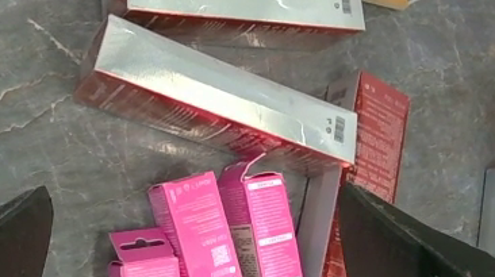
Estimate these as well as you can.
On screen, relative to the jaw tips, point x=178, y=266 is lower.
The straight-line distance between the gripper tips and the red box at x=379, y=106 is 31.1 centimeters.
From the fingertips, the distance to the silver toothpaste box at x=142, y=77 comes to 17.5 centimeters.
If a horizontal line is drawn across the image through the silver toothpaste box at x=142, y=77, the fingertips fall below it.
